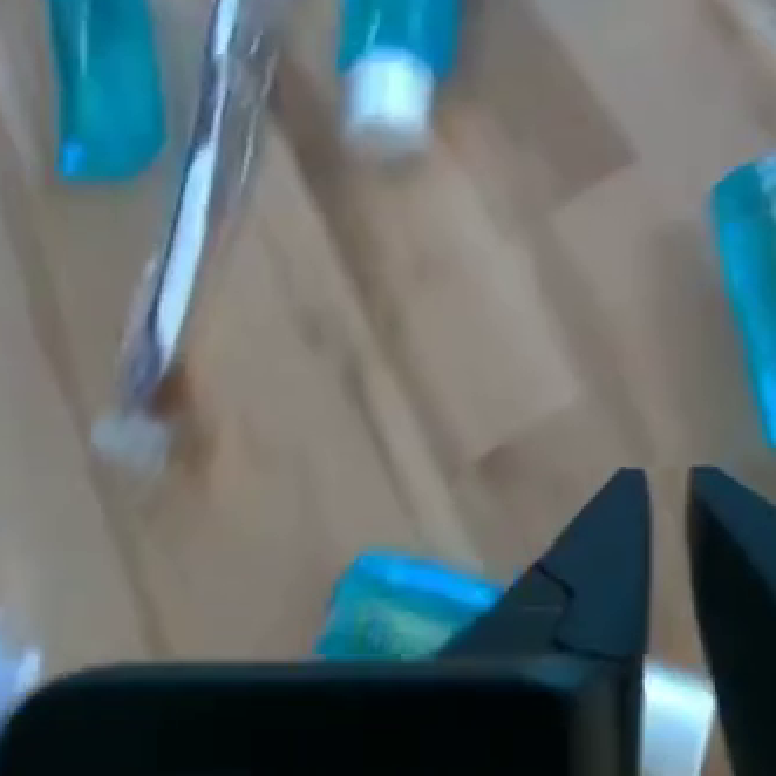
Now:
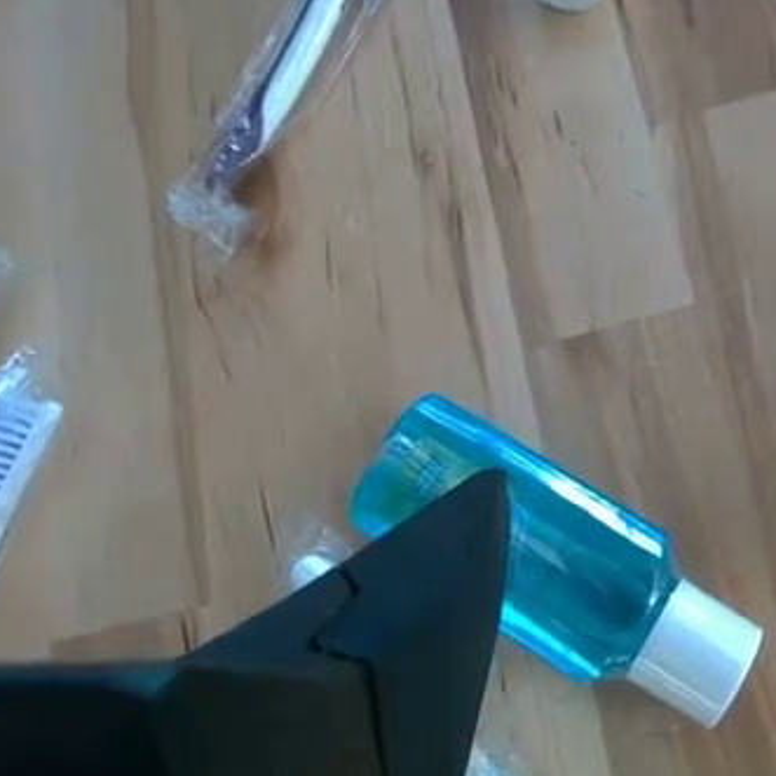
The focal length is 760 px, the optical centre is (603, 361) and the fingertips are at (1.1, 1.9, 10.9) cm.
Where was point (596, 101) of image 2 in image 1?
[452, 233]
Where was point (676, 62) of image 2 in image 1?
[513, 176]
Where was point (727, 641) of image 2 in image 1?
[691, 719]
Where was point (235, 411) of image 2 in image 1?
[197, 610]
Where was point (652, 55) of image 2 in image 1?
[492, 175]
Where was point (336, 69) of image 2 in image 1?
[216, 268]
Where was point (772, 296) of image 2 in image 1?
[651, 371]
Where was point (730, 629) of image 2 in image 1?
[688, 706]
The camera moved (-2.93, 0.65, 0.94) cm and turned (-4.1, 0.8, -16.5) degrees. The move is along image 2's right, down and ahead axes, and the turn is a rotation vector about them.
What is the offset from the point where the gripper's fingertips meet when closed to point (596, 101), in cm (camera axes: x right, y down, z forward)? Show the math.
In image 1: (452, 233)
Lens distortion: small
Corrected for the turn = (452, 233) rotated by (4.1, -0.8, 16.5) degrees = (490, 136)
Disparity in x = 490 - 596 = -106 px
Pixels from centre = 490 - 603 = -113 px
Depth = (focal length × move right - pixels from centre × move ahead) / disparity = (760 × (-2.93) - (-113) × 0.94) / (-106) = (-2226.8 - (-106.22)) / (-106) = -2120.58 / (-106) = 20.0 cm
Right of the camera = (x - centre x) × depth / focal length = (596 - 603) × 20.0 / 760 = -0.2 cm
Down from the camera = (y - centre y) × depth / focal length = (101 - 361) × 20.0 / 760 = -6.8 cm
From the fingertips = (right, down, depth) - fingertips = (-0.2, -6.8, 20.0) - (1.1, 1.9, 10.9) = (-1.3, -8.7, 9.1) cm
If I closed now, would that point be between the fingertips? no
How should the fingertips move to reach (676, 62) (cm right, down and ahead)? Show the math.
In image 1: (513, 176)
Lens distortion: small
Corrected for the turn = (513, 176) rotated by (4.1, -0.8, 16.5) degrees = (566, 98)
Disparity in x = 566 - 676 = -110 px
Pixels from centre = 566 - 603 = -37 px
Depth = (focal length × move right - pixels from centre × move ahead) / disparity = (760 × (-2.93) - (-37) × 0.94) / (-110) = (-2226.8 - (-34.78)) / (-110) = -2192.02 / (-110) = 19.9 cm
Right of the camera = (x - centre x) × depth / focal length = (676 - 603) × 19.9 / 760 = 1.9 cm
Down from the camera = (y - centre y) × depth / focal length = (62 - 361) × 19.9 / 760 = -7.8 cm
From the fingertips = (right, down, depth) - fingertips = (1.9, -7.8, 19.9) - (1.1, 1.9, 10.9) = (0.8, -9.7, 9.0) cm
If I closed now, would that point be between the fingertips? no
